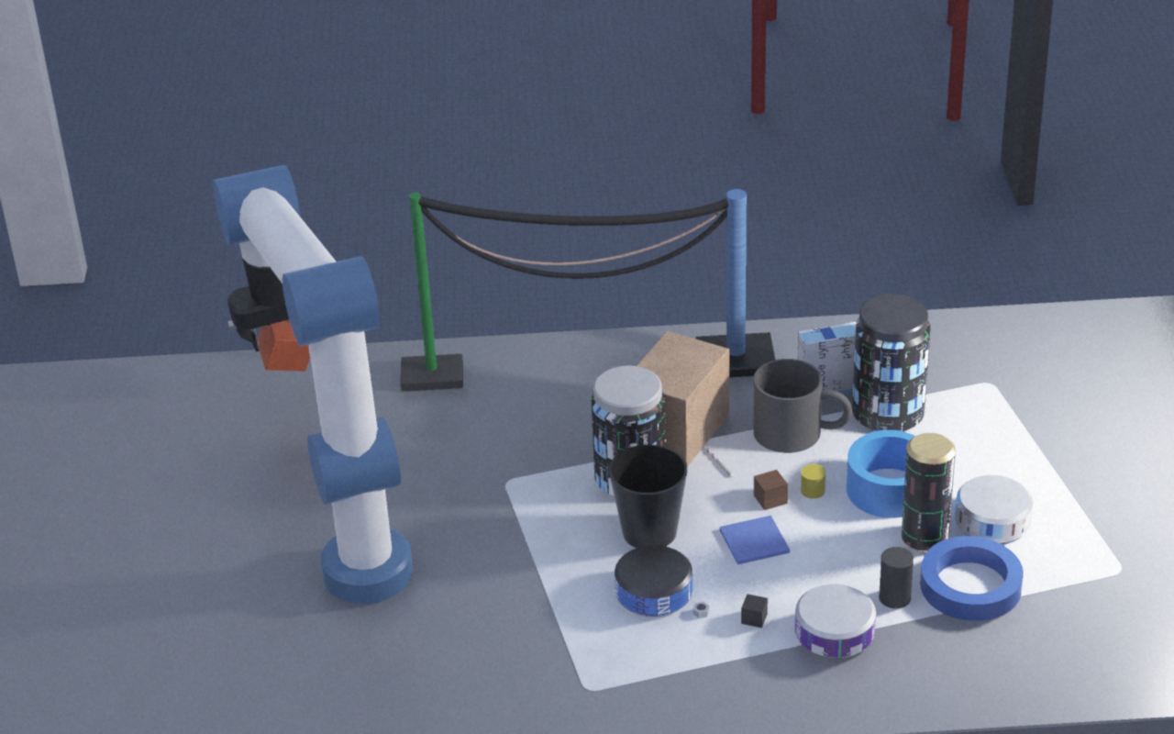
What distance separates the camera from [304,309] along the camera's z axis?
228.3 centimetres

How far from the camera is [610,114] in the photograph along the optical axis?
4.490 m

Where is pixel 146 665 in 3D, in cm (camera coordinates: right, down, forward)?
(-47.0, 31.8, 243.2)

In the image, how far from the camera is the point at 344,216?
13.870ft

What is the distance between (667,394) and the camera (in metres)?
2.612

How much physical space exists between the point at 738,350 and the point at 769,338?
0.054m

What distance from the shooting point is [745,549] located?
2537 millimetres

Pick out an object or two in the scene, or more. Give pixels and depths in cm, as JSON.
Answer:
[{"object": "can", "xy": [993, 507], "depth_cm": 253.3}, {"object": "block", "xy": [754, 610], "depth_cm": 243.1}]

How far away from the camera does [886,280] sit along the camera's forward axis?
400.2 cm

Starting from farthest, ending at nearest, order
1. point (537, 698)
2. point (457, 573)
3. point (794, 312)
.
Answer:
point (794, 312), point (457, 573), point (537, 698)

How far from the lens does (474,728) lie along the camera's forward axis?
7.678ft

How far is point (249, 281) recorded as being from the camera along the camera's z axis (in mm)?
2633

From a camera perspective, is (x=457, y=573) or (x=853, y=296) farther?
(x=853, y=296)

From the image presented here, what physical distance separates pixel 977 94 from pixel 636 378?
2126mm

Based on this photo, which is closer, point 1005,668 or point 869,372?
point 1005,668

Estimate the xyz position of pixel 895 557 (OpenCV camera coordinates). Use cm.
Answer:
(33.0, 20.3, 243.6)

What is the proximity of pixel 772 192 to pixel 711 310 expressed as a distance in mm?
394

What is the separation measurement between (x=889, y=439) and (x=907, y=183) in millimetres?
1700
